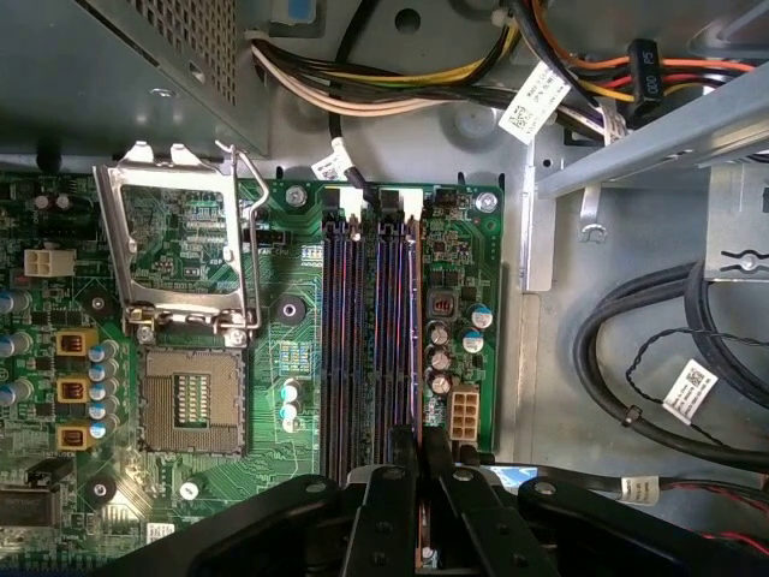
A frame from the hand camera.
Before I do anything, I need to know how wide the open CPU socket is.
40mm
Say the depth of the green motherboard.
180mm
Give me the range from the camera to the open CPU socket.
184mm
